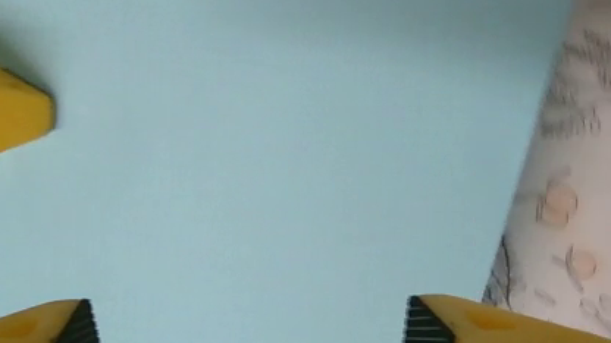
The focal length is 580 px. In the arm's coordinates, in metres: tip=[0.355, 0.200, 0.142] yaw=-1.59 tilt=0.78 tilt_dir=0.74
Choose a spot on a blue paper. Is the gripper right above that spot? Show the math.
Blue paper: at (288, 145)
Spot straight below the gripper: (425, 247)
Gap right in the picture ≈ -0.036 m
Gap up in the picture ≈ 0.030 m
Picture right, in the arm's axes = (cos(yaw), sin(yaw)) = (cos(-1.59), sin(-1.59)) = (-0.019, -1.000)
Picture up, in the arm's axes = (-sin(yaw), cos(yaw)) = (1.000, -0.019)
Move = gap right × picture right + gap up × picture up = -0.036 × (-0.019, -1.000) + 0.030 × (1.000, -0.019) = (0.031, 0.035) m
Target = tip + move = (0.355, 0.200) + (0.031, 0.035) = (0.386, 0.235) m
Distance to move = √(0.031² + 0.035²) = 0.047 m
Lined up (within 0.02 m)? 0.047 ≥ 0.02, so no
